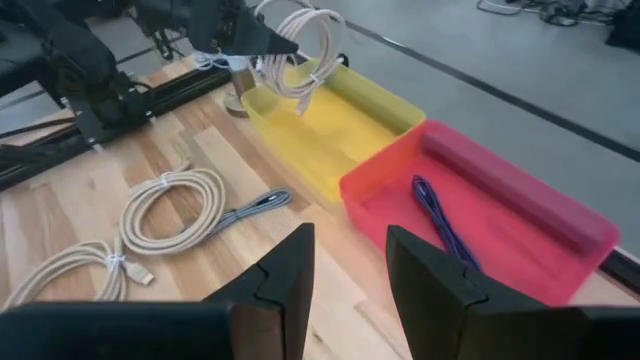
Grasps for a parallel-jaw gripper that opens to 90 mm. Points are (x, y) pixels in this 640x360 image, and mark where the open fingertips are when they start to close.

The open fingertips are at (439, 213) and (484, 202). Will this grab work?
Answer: No

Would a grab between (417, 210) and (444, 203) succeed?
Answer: Yes

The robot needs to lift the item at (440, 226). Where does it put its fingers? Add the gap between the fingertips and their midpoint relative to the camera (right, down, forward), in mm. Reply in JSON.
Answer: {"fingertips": [[423, 222], [450, 212]], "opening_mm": 40, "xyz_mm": [152, 46, 433]}

